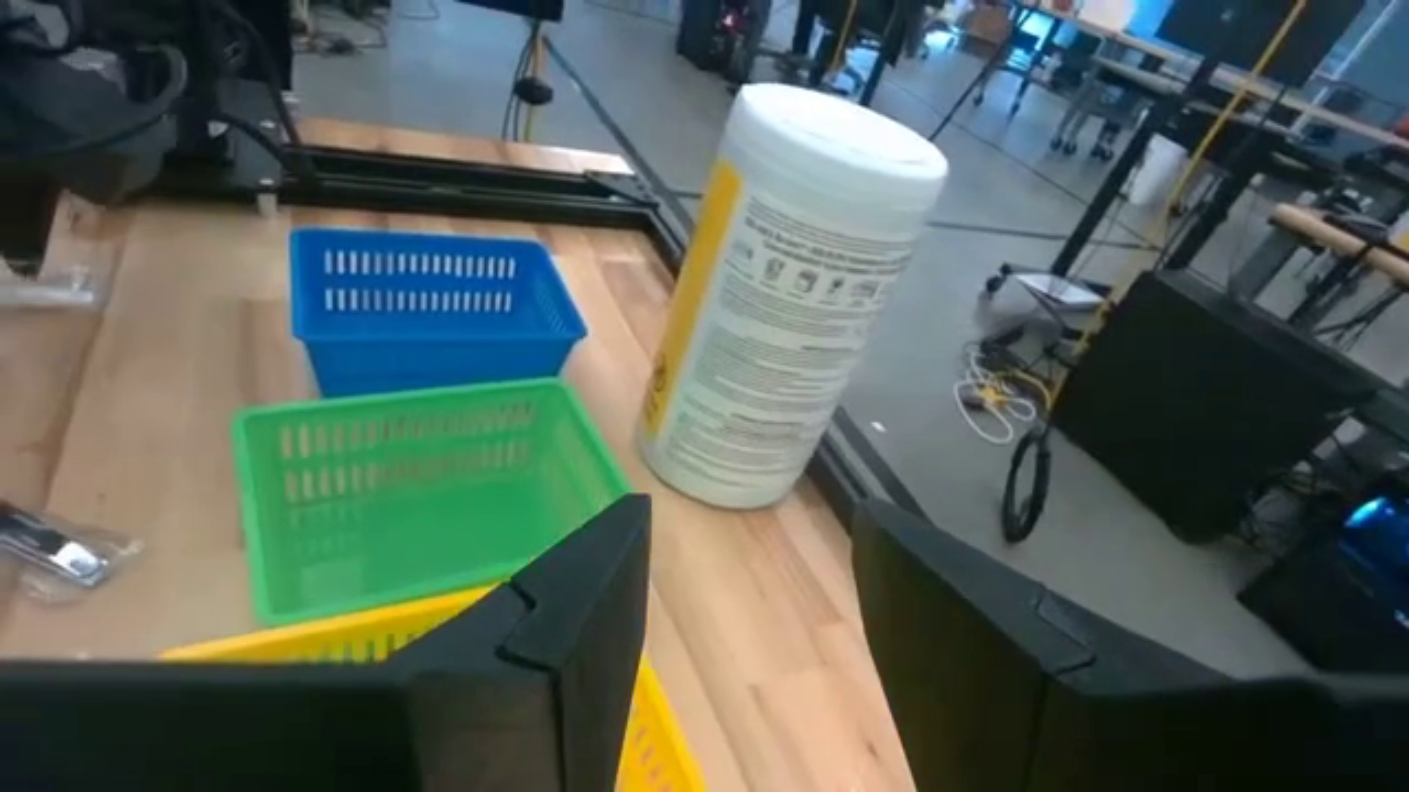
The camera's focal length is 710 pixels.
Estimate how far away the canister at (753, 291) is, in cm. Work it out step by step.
Physical size ~ 10.0 cm
Endpoints: (684, 264), (866, 337)
Size in pixels = sqrt((866 - 684)**2 + (337 - 264)**2) = 196 px
Distance = focal length * physical size / size in pixels = 710 * 10.0 / 196 = 36.2 cm
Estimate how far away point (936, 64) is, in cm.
568.4
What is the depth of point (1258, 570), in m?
2.005
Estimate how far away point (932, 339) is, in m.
2.612
